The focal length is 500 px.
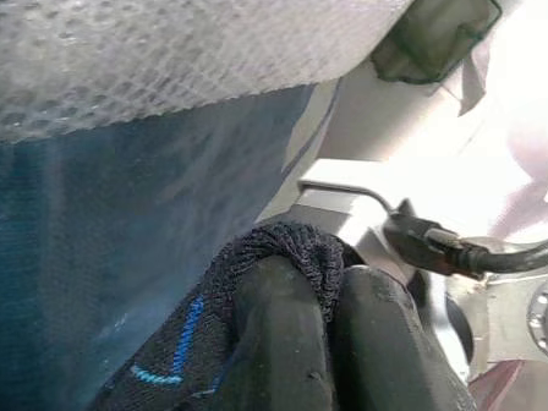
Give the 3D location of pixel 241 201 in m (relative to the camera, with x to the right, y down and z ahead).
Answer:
(-0.024, -0.003, 0.363)

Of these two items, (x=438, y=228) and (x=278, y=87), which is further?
(x=278, y=87)

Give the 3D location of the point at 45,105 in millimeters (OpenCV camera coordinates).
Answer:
(-73, -32, 162)

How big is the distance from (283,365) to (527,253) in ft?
0.288

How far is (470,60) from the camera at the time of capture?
48.8 cm

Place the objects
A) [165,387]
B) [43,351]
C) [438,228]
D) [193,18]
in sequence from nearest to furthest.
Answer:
[165,387] → [438,228] → [193,18] → [43,351]

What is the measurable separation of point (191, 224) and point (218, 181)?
32 mm

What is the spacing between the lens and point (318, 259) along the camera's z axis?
0.299 ft

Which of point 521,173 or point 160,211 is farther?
point 521,173

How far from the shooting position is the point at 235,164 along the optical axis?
32.3 centimetres

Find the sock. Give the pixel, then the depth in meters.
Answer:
[209,319], 0.092 meters

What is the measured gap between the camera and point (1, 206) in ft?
0.613

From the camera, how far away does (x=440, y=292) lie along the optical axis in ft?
0.584

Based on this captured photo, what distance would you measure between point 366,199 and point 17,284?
0.162m

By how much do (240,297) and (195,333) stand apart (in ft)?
0.043

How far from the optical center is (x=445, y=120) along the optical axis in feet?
1.629

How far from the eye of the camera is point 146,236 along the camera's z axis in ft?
0.919

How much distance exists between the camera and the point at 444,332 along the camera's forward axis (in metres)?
0.172

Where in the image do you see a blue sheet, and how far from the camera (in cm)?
[64,272], 23.7 cm
